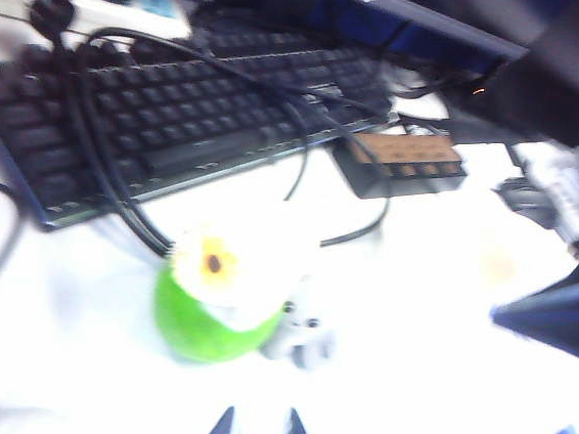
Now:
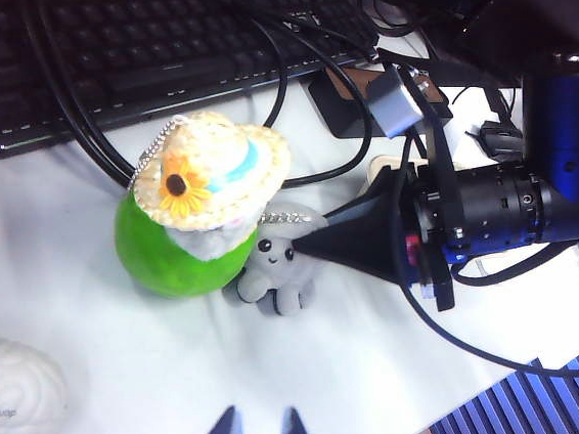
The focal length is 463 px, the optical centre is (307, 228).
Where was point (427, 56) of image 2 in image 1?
[445, 116]
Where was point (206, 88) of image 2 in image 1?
[235, 159]
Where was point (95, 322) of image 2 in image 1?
[131, 389]
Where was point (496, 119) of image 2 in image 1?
[518, 173]
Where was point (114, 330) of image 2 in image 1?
[148, 395]
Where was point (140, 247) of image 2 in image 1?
[175, 314]
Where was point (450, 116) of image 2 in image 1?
[467, 174]
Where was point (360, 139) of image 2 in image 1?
[383, 199]
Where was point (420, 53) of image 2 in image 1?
[439, 113]
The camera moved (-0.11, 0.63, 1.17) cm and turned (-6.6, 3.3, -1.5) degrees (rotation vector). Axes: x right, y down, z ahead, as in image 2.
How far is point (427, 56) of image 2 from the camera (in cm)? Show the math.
Match in image 1: (445, 116)
Lens distortion: small
With the camera's turn undone = (445, 116) rotated by (6.6, -3.3, 1.5) degrees = (424, 63)
Parallax in y = 63 - 56 = 7 px, too small to triangulate
Depth ~ 72.3 cm
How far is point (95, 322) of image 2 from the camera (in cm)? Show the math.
Match in image 1: (131, 389)
Lens distortion: small
With the camera's turn undone = (131, 389) rotated by (6.6, -3.3, 1.5) degrees = (103, 329)
Parallax in x = 103 - 95 = 8 px, too small to triangulate
Depth ~ 26.6 cm
